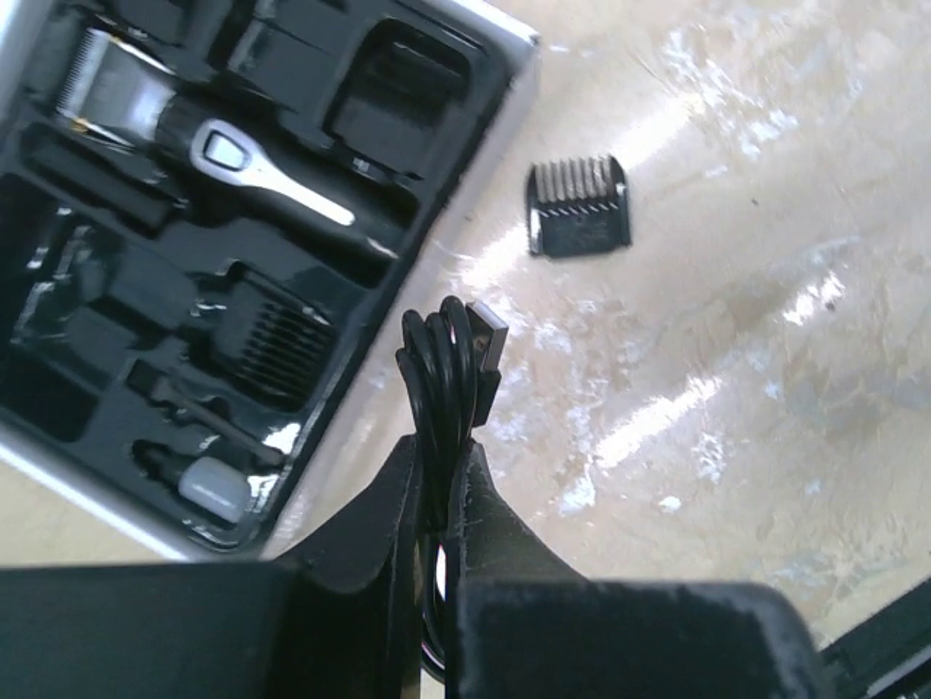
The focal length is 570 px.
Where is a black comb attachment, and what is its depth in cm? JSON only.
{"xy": [576, 197], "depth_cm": 27.9}
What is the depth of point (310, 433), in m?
0.250
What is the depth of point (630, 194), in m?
0.283
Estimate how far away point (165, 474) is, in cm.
26.2
